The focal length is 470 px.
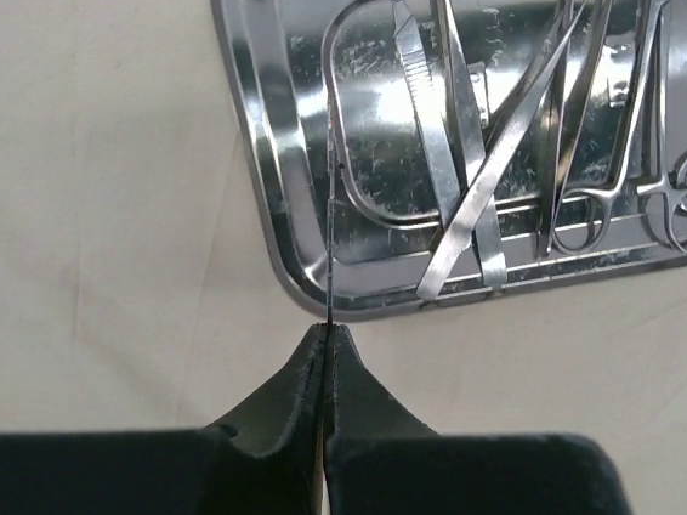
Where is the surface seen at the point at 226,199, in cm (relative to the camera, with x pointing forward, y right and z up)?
(20.1, -4.9, 2.4)

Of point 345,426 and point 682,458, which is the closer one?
point 345,426

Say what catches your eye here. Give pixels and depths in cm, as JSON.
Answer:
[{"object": "thin instrument", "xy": [329, 199], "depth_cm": 20.0}, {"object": "steel tray", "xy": [247, 139], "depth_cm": 19.3}]

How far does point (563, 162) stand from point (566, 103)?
23mm

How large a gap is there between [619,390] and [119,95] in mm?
257

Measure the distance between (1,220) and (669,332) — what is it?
0.992 feet

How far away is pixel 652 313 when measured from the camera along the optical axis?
20.9 cm

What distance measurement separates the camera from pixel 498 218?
7.84 inches

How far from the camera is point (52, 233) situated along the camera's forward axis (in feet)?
0.684

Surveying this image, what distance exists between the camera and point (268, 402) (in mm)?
86

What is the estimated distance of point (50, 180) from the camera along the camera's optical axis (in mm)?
202

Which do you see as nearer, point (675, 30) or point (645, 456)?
point (675, 30)

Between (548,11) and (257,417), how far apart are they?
0.595ft

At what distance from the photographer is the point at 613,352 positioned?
21.5 centimetres

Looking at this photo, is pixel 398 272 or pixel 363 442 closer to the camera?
pixel 363 442

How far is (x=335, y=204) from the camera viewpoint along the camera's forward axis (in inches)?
7.89

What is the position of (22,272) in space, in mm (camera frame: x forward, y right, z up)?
(214, -144, -7)

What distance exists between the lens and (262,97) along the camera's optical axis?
18.8 centimetres
